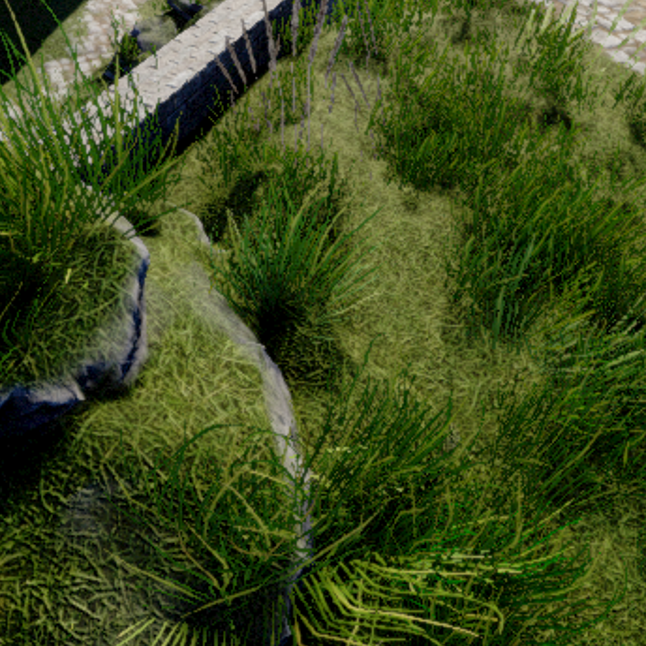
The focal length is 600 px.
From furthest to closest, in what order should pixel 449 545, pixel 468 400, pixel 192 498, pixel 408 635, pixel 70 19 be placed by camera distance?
1. pixel 70 19
2. pixel 468 400
3. pixel 449 545
4. pixel 408 635
5. pixel 192 498

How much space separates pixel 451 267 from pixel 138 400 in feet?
8.02

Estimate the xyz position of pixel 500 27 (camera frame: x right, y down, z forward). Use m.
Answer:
(1.82, -3.15, 7.13)

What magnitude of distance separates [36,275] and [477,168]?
11.6 ft

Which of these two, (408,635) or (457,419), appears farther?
(457,419)

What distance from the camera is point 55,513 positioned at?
84.2 inches

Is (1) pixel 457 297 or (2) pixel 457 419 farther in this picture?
(1) pixel 457 297

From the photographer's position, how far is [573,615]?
2900mm

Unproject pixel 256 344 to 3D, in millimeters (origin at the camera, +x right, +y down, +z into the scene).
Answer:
(-363, 122, 3111)

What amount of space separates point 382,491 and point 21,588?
1.53 m

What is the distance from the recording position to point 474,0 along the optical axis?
7.08 meters

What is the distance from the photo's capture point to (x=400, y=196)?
481 centimetres

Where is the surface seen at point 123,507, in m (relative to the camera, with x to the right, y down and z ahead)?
(-0.79, 0.73, 2.21)

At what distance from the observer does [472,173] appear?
5.23m

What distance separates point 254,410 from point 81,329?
856 millimetres

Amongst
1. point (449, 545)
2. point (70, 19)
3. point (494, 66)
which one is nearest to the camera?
point (449, 545)

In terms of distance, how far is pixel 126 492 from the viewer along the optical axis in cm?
215

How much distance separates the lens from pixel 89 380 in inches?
93.5

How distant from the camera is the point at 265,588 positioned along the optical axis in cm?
227

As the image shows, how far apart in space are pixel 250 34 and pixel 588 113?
3.32 meters

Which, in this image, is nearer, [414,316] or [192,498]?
[192,498]

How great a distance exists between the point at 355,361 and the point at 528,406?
94 centimetres

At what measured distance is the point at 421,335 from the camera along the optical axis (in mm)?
3868
